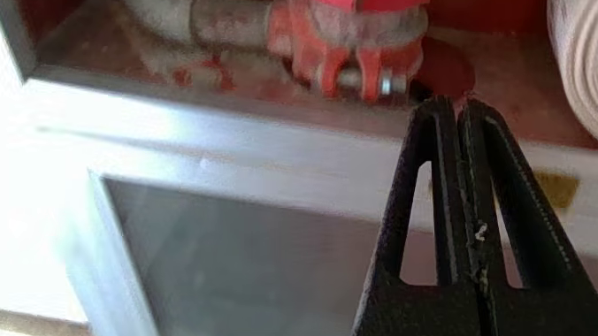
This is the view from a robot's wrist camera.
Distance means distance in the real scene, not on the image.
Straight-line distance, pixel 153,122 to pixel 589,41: 27.6 cm.
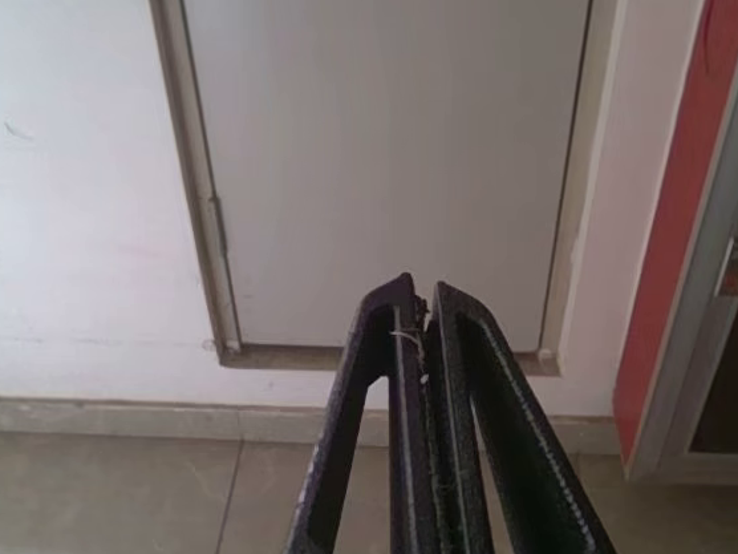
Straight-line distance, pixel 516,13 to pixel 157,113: 48.5 cm.
